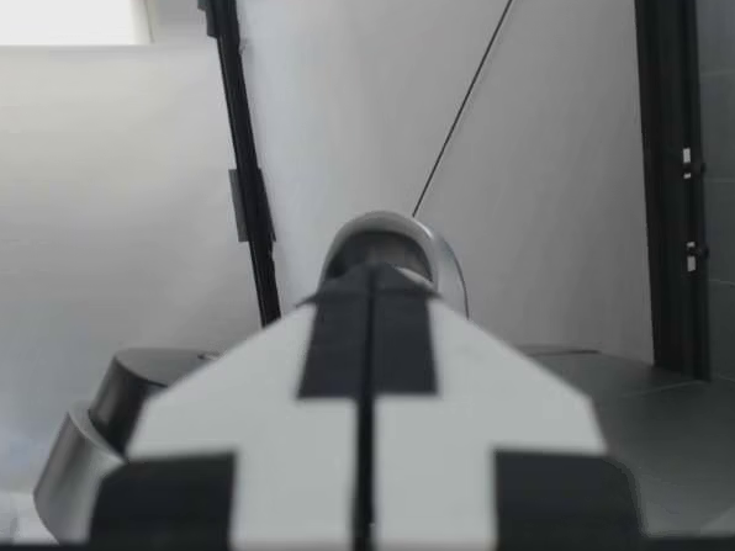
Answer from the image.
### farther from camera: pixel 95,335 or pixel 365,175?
pixel 95,335

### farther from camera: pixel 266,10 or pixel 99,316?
pixel 99,316

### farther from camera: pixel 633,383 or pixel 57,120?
pixel 57,120

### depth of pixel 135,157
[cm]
87.3

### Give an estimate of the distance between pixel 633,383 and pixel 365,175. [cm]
36.6

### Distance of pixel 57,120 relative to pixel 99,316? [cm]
22.3

